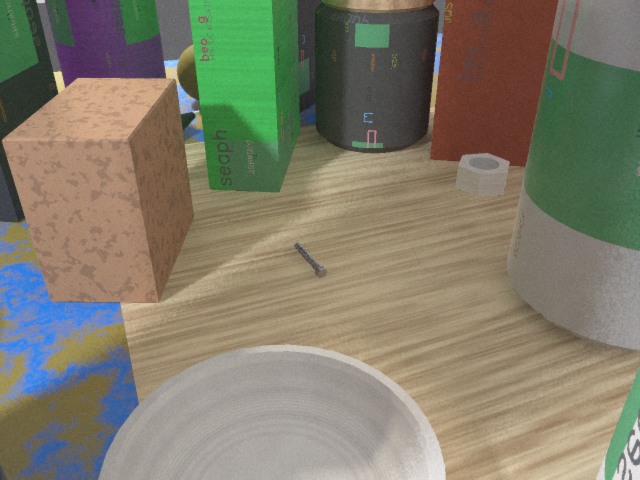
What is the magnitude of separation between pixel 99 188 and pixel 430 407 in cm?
13.9

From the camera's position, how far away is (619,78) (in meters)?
0.175

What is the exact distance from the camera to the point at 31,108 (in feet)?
0.998

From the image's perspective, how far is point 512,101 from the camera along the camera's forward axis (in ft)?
1.098

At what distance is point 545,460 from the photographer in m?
0.179

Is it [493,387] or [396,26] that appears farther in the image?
[396,26]

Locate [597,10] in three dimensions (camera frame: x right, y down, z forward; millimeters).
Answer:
(81, -67, 175)

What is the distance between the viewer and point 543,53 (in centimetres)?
31.8

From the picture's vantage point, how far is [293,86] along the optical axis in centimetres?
35.8

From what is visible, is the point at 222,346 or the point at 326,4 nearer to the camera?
the point at 222,346

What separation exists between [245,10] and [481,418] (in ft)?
0.668

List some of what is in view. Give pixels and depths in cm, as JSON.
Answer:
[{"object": "bolt", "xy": [311, 261], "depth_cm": 26.3}, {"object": "nut", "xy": [480, 178], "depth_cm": 31.5}]

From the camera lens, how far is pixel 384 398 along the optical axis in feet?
0.579

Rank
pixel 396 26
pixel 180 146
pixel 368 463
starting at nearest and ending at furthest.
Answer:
pixel 368 463
pixel 180 146
pixel 396 26

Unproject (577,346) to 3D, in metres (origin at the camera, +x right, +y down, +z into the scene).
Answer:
(0.096, 0.040, 0.222)

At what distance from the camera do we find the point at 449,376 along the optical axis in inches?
8.22

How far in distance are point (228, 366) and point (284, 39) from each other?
0.195 m

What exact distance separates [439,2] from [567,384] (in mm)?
4287
